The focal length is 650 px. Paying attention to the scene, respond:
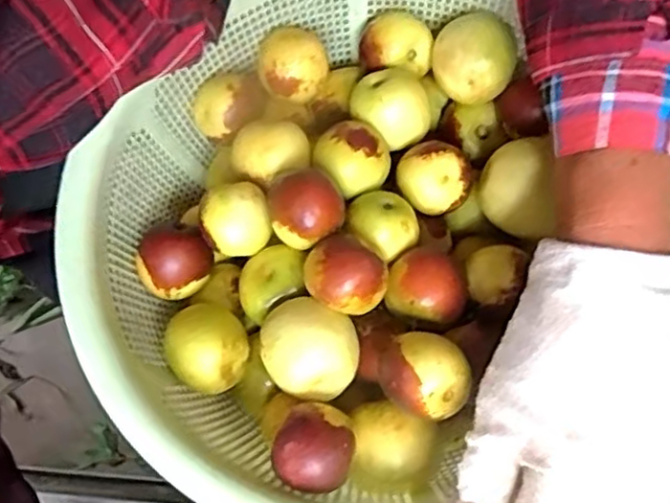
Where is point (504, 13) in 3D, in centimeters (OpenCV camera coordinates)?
(9.5, -13.3, 36.7)

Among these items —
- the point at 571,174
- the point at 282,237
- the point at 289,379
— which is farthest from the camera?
the point at 282,237

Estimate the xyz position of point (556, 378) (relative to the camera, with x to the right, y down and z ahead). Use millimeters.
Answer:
(83, 47, 243)

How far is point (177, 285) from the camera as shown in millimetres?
336

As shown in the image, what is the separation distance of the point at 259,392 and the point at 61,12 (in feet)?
0.682

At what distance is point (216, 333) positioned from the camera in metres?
0.318

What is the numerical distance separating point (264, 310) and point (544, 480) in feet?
0.507

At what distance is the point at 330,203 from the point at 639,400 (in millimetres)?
161

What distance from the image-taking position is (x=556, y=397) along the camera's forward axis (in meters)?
0.241

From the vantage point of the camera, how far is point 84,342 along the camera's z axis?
11.48 inches

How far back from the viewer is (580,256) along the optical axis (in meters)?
0.253

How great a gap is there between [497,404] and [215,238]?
15.8 centimetres

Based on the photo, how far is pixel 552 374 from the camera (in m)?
0.243

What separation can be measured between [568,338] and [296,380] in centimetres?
12.0

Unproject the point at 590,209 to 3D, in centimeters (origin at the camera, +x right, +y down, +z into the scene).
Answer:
(10.1, -1.7, 25.9)

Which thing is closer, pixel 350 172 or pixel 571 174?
pixel 571 174

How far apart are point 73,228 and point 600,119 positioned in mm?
241

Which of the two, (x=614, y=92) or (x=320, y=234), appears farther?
(x=320, y=234)

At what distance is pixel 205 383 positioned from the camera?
0.317 metres

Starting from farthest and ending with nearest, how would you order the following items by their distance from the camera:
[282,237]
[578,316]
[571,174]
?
[282,237]
[571,174]
[578,316]

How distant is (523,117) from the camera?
36.1 cm

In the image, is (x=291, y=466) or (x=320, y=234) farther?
(x=320, y=234)

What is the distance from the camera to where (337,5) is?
14.96 inches
